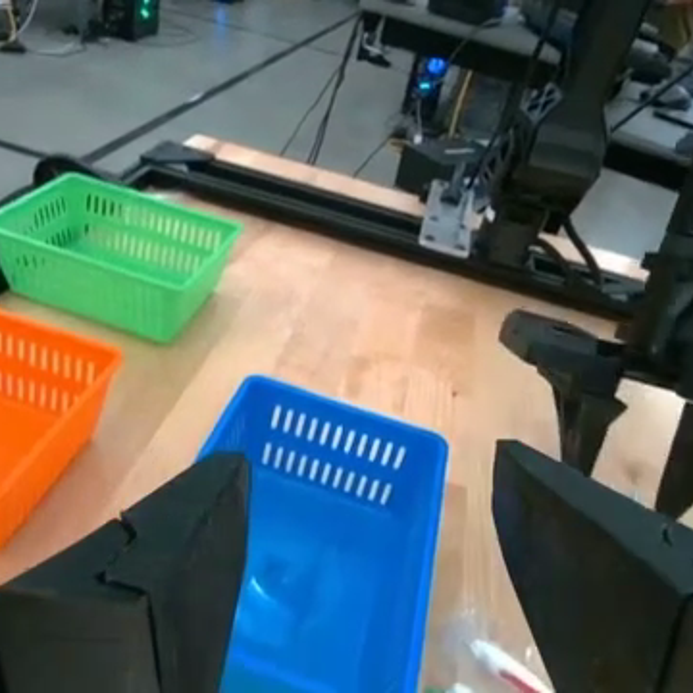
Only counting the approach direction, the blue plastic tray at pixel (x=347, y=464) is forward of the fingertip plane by 8.1 inches.
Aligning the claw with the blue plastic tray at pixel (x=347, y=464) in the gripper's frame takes 0.4 inches right and 4.7 inches down.
